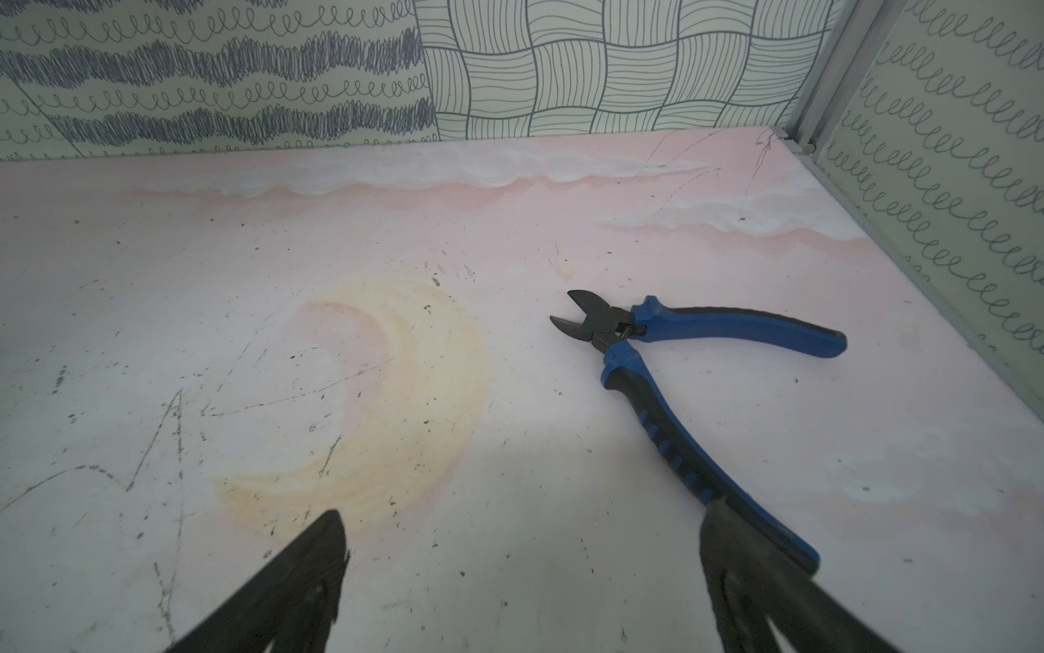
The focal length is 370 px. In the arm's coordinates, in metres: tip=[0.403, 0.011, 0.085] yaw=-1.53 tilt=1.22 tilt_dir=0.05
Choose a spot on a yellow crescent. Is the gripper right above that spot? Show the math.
Yellow crescent: at (425, 396)
Going straight down, the gripper lands at: (523, 583)
Gap right in the image ≈ -0.053 m
Gap up in the image ≈ 0.078 m
Image right, in the arm's axes = (cos(yaw), sin(yaw)) = (cos(-1.53), sin(-1.53)) = (0.041, -0.999)
Image up, in the arm's axes = (-sin(yaw), cos(yaw)) = (0.999, 0.041)
Move = gap right × image right + gap up × image up = -0.053 × (0.041, -0.999) + 0.078 × (0.999, 0.041) = (0.076, 0.056) m
Goal = tip + move = (0.403, 0.011) + (0.076, 0.056) = (0.479, 0.067) m
Length of the move = √(0.076² + 0.056²) = 0.094 m
Lined up (within 0.02 m)? 0.094 ≥ 0.02, so no
